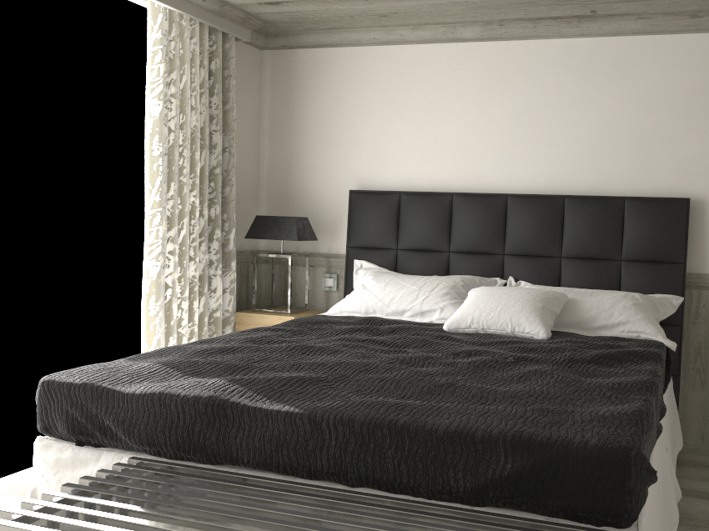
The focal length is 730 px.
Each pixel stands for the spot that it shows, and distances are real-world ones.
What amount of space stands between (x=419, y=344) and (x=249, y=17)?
2758 millimetres

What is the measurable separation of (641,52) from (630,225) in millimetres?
1153

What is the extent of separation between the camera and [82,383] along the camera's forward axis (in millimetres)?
2852

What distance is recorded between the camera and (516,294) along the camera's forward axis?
414cm

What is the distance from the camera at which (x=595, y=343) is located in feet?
12.2

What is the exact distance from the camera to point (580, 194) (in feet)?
15.7

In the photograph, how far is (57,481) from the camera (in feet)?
9.44

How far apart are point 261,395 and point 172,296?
2.41 meters

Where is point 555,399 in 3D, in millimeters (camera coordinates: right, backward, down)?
(722, -2551, 485)

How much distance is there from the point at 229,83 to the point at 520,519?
13.1 ft

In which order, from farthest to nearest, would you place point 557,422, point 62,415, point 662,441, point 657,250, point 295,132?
point 295,132
point 657,250
point 662,441
point 62,415
point 557,422

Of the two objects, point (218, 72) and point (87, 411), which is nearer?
point (87, 411)

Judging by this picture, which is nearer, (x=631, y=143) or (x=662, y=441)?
(x=662, y=441)

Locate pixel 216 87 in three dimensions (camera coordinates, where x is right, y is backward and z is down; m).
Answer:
(-0.91, -5.13, -1.20)

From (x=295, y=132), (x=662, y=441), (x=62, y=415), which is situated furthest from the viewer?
(x=295, y=132)

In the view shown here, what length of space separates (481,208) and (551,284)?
0.72m

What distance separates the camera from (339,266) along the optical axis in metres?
5.62

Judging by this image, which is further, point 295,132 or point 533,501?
point 295,132

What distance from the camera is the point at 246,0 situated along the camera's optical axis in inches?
191

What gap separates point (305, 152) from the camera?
5705mm

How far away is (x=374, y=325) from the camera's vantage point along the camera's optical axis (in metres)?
4.41

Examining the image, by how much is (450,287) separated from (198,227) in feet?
5.65

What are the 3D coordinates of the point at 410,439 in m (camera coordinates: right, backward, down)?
(0.18, -2.28, 0.55)
